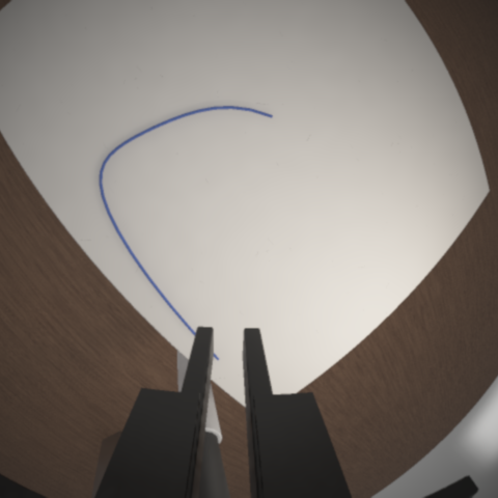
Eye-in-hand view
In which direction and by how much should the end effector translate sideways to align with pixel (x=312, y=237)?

Best guess: 13.7 cm right.

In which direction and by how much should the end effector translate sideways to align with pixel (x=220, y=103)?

Best guess: 1.6 cm left.

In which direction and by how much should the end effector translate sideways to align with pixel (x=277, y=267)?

Best guess: 7.7 cm right.

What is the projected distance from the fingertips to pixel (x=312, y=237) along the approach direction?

It's 32.7 cm.

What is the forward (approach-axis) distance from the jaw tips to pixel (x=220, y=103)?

Still 29.0 cm.

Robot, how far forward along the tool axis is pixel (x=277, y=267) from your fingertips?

31.7 cm more.

